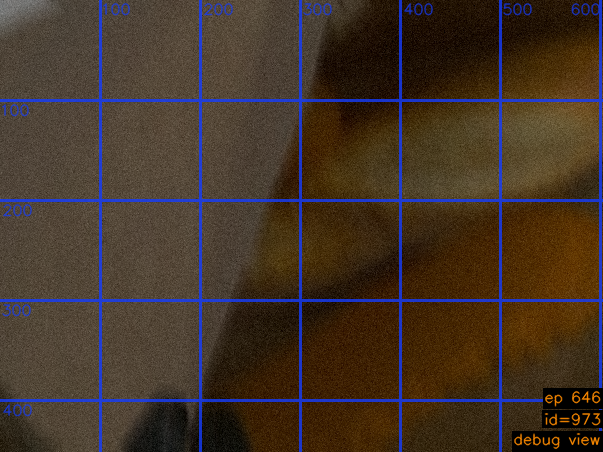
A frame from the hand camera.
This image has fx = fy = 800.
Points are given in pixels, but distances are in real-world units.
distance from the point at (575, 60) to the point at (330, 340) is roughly 126 mm
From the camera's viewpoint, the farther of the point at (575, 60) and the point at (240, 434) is the point at (575, 60).
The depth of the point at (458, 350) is 282 mm.
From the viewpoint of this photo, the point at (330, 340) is 303 mm away.
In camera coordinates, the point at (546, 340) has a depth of 282 mm.
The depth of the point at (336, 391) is 290 mm.
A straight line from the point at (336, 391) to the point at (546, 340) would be 75 mm long.
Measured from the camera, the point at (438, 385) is 282 mm away.
